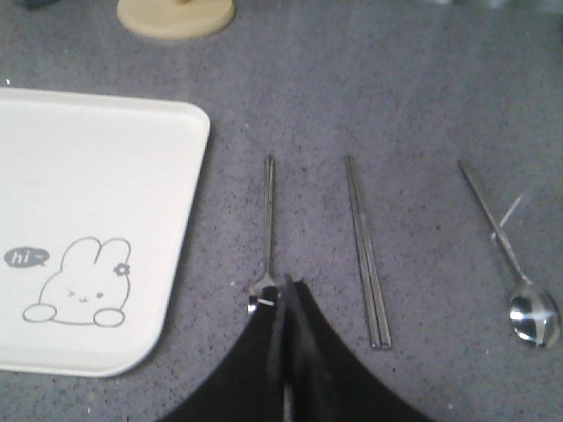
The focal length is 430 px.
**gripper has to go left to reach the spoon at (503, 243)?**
no

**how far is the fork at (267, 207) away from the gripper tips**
0.252 m

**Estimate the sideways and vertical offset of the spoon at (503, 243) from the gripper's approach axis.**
0.176 m to the right / 0.084 m down

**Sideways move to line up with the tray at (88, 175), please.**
0.170 m to the left

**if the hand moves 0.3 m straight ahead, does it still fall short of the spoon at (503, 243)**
no

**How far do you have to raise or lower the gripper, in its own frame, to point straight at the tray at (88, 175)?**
0.041 m down

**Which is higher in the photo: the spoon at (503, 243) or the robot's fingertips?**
the spoon at (503, 243)

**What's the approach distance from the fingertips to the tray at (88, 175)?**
0.263 m

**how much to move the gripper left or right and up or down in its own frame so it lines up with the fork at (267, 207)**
0.014 m to the left / 0.063 m down

